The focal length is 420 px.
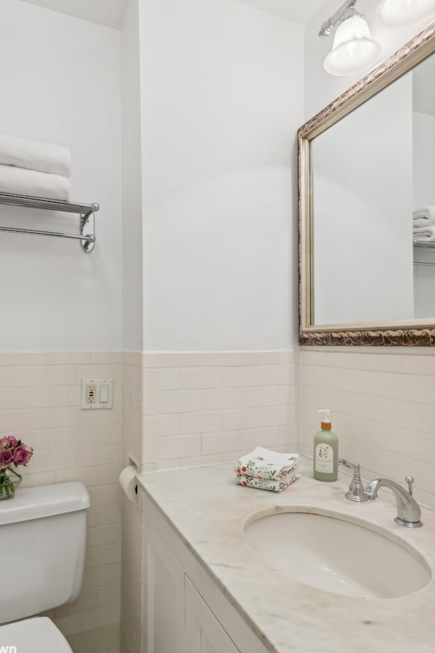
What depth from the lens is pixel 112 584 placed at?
1591mm

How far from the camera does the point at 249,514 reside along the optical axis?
3.39ft

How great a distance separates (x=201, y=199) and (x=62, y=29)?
2.80ft

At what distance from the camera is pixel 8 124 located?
58.7 inches

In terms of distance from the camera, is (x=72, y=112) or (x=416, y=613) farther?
(x=72, y=112)

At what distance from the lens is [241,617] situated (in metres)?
0.69

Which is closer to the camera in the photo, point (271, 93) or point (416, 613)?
point (416, 613)

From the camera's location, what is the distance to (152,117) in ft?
4.56

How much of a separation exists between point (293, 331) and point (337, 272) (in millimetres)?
287

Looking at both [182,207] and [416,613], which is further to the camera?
[182,207]

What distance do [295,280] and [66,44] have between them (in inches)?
48.1

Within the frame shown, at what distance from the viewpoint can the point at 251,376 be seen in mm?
1498

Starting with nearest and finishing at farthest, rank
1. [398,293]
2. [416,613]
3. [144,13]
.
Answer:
[416,613] → [398,293] → [144,13]

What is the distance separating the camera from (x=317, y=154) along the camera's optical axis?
150 cm

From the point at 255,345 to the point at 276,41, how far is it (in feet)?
3.66

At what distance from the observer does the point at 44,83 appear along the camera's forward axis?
5.07 ft

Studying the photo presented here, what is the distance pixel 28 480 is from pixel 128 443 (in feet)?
1.21

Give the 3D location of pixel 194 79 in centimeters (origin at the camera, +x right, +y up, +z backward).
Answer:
(-8, 83, -145)

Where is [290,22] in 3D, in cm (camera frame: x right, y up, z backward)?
(27, 113, -161)

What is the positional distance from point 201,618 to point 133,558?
0.66 meters

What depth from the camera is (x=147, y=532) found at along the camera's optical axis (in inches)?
49.9

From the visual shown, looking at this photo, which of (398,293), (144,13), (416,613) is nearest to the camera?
(416,613)

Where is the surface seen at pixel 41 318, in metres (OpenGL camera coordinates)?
(-0.63, 0.03, -1.51)
